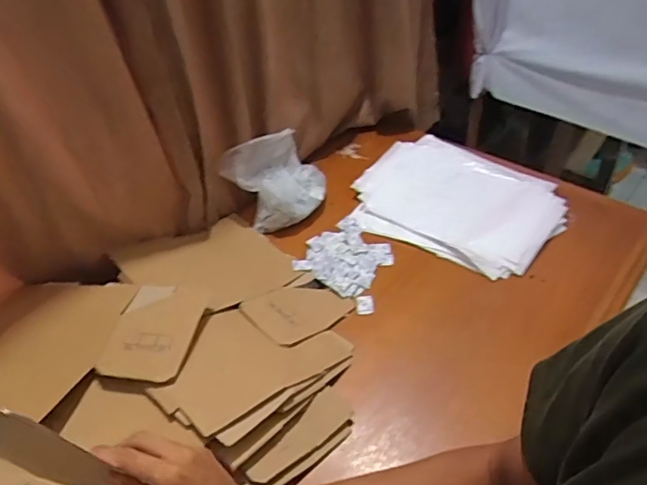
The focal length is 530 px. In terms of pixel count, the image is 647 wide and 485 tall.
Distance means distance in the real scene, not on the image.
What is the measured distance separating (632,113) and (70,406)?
4.492 feet

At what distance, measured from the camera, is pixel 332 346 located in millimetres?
943

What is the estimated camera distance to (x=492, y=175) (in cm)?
120.9

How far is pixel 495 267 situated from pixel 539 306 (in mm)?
110

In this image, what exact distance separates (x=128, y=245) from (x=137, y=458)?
64.3 centimetres

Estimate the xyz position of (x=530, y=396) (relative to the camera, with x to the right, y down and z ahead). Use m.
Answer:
(0.173, 0.129, 0.440)

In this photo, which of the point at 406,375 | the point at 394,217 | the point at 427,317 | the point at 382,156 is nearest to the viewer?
the point at 406,375

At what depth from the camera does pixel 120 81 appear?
0.87m

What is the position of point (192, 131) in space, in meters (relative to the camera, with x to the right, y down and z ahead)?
(-0.245, -0.207, 0.985)

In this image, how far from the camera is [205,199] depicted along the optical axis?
1125 mm

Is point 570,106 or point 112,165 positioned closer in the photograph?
point 112,165

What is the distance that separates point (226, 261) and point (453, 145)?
649 mm

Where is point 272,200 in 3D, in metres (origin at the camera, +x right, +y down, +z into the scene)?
(-0.110, -0.090, 1.134)

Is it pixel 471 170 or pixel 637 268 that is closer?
pixel 637 268

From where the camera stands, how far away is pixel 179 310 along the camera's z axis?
0.90 metres

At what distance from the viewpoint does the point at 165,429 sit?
75.0 centimetres

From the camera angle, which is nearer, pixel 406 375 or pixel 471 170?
pixel 406 375

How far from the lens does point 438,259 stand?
1085 mm

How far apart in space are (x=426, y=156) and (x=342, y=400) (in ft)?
2.19

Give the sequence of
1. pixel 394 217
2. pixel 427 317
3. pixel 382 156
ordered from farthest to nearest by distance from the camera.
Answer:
1. pixel 382 156
2. pixel 394 217
3. pixel 427 317

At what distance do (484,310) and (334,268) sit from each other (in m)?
0.30

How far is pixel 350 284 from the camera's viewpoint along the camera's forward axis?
104.1cm

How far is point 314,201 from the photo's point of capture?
1.19 metres
